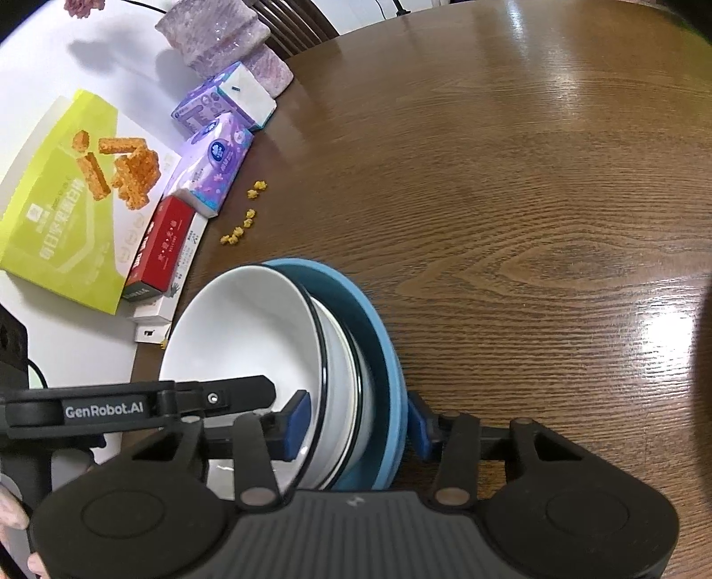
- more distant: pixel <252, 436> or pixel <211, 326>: pixel <211, 326>
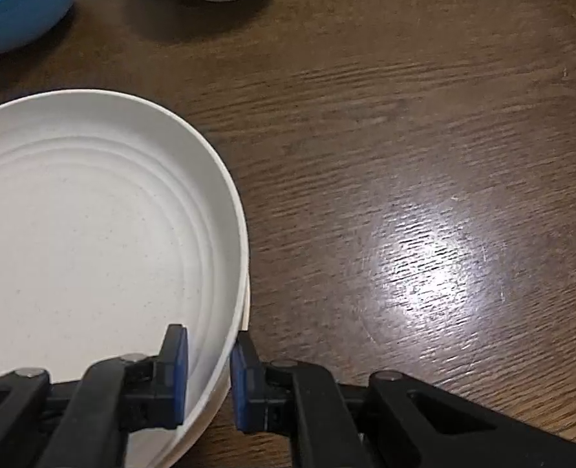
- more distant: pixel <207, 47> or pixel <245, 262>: pixel <207, 47>
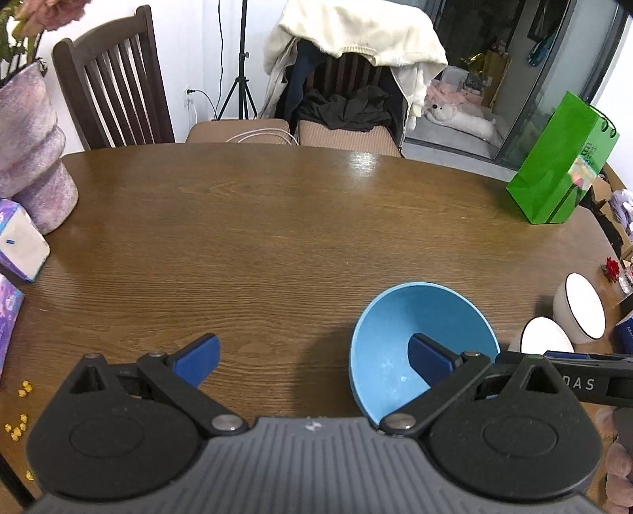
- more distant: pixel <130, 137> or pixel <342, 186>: pixel <130, 137>
